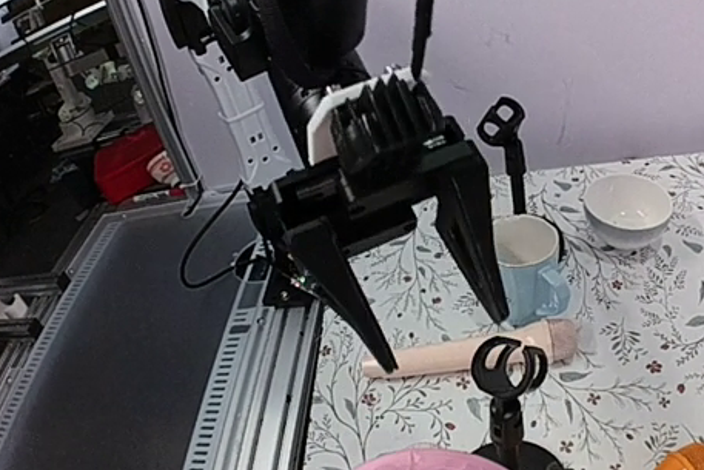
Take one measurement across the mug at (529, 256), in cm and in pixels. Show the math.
Real size ≈ 11.5 cm
Edge pixels: (522, 214), (541, 317)
Apparent size = √((541 - 522)² + (317 - 214)²) = 105 px
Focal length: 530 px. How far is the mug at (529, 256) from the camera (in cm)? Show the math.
Depth = focal length · real size / apparent size = 530 · 11.5 / 105 = 58.0 cm
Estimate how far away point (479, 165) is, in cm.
24.8
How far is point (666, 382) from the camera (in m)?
0.499
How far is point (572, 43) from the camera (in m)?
0.762
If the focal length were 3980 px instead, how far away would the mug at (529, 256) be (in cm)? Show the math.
Depth = focal length · real size / apparent size = 3980 · 11.5 / 105 = 435.9 cm
